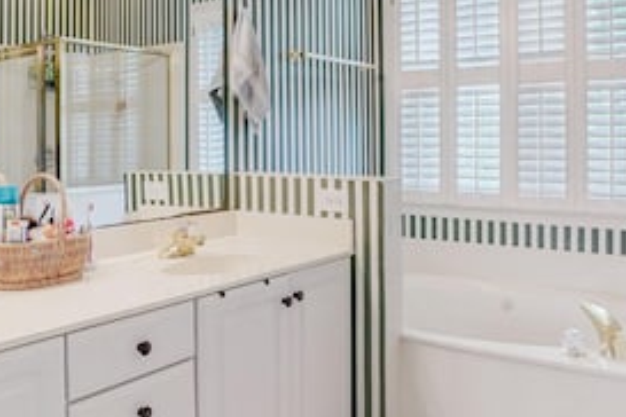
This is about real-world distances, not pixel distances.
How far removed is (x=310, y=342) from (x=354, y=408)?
0.42 meters

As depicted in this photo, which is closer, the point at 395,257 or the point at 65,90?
the point at 65,90

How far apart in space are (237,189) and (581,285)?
164cm

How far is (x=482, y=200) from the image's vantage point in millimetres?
3418

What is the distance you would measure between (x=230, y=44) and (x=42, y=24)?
0.87m

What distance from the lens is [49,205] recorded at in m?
1.98

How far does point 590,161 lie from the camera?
10.3ft

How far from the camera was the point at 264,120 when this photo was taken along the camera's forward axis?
9.45 feet

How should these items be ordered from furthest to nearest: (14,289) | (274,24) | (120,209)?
(274,24), (120,209), (14,289)

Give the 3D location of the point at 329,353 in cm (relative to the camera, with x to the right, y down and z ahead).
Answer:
(5, 47, 237)

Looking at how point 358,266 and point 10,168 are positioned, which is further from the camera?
point 358,266

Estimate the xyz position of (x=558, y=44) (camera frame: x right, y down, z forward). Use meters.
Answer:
(1.15, -0.78, 3.14)

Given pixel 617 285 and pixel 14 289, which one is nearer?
pixel 14 289

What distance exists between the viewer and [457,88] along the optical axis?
3.45 metres

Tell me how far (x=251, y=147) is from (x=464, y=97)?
4.04 feet

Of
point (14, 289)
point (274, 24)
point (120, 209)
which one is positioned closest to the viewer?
point (14, 289)

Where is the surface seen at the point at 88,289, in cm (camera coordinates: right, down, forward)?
(-59, 21, 182)

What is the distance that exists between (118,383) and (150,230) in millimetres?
843

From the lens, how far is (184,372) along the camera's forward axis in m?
1.81

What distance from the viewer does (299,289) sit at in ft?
7.17

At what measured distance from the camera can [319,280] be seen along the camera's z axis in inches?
90.1

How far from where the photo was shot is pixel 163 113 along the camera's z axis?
8.09 feet

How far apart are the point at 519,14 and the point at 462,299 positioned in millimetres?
1398
